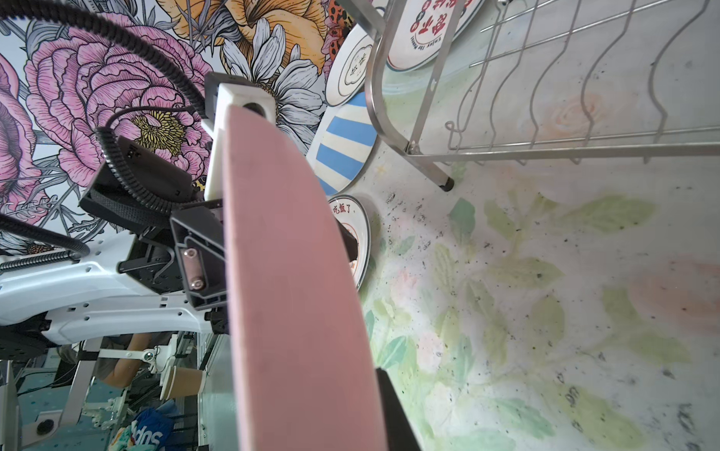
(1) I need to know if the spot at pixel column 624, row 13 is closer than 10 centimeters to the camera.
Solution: no
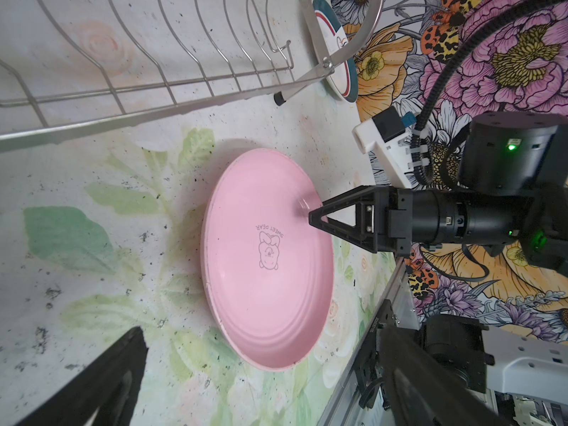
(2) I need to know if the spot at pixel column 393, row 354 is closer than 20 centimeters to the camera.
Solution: yes
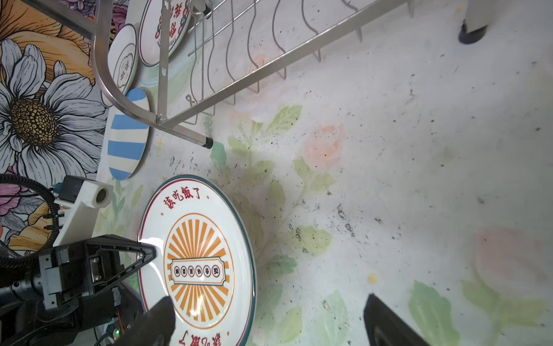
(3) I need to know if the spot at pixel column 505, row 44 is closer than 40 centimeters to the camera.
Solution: yes
